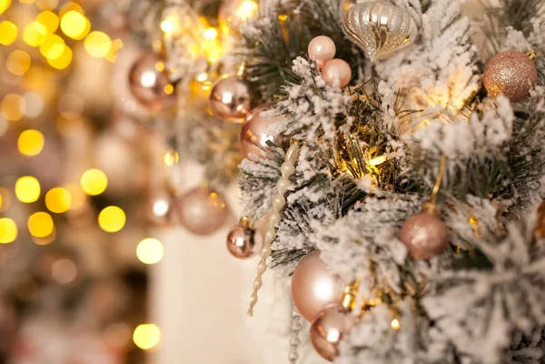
Query: Say the depth of the beaded string near (274, 217).
Options: 0.329 meters | 0.681 meters | 2.907 meters | 1.407 meters
Result: 0.681 meters
Query: How far back from the lens is the shiny reflective ball near (231, 99)?
Options: 0.784 meters | 0.477 meters | 0.290 meters | 0.176 meters
Result: 0.784 meters
Query: depth from camera for the gold glitter bauble near (510, 75)
Options: 0.670 meters | 0.310 meters | 0.144 meters
Result: 0.670 meters
